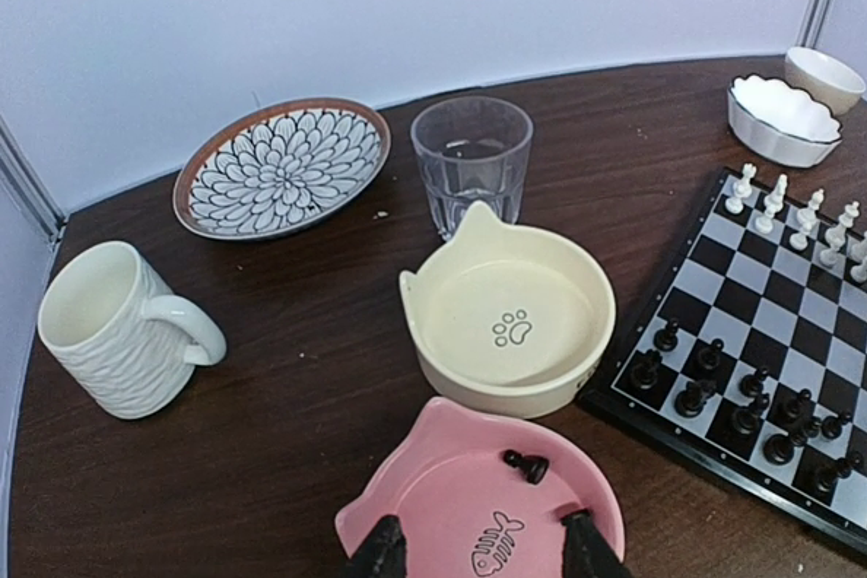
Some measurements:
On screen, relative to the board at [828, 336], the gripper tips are lower.
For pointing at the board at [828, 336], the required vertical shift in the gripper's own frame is down.
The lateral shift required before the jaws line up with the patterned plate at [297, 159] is 184 mm left.
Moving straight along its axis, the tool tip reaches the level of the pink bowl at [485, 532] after 98 mm.
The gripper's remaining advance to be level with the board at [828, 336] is 192 mm.
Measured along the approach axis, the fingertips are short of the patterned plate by 391 mm.
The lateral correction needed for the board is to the right.
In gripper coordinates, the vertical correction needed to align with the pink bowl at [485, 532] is 128 mm down.
